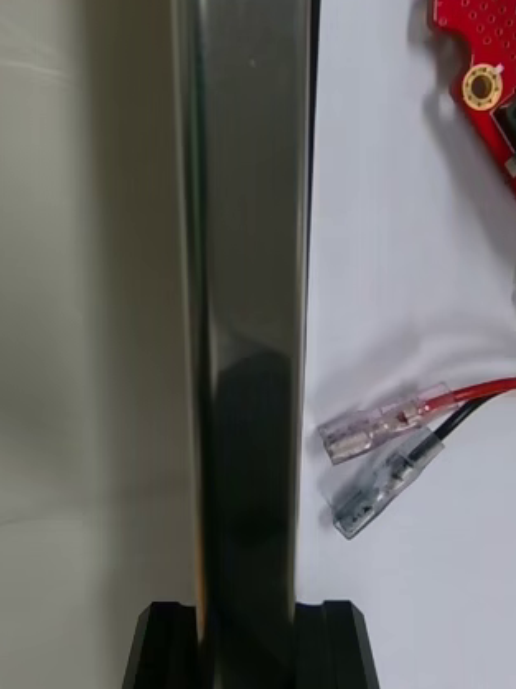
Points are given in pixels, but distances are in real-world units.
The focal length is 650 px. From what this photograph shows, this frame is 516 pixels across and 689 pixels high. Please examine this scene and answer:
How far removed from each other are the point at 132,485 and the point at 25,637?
0.119 feet

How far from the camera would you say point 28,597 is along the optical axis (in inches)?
4.75

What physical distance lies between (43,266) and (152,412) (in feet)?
0.107

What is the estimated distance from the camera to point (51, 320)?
0.101 m

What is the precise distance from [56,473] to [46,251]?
1.52 inches

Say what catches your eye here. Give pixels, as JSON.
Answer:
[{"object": "metal tray", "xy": [241, 190]}]

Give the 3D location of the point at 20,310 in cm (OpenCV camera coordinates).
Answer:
(-3.6, -0.5, 9.9)

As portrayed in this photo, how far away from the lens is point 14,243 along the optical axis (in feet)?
0.310

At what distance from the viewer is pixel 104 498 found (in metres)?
0.118

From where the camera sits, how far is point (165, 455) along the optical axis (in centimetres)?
11.9

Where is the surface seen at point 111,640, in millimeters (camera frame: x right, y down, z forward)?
(-29, 58, 131)

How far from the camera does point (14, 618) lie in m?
0.122

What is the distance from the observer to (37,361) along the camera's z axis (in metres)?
0.104

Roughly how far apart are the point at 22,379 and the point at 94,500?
2.6cm

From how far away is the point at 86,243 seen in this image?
0.324 ft
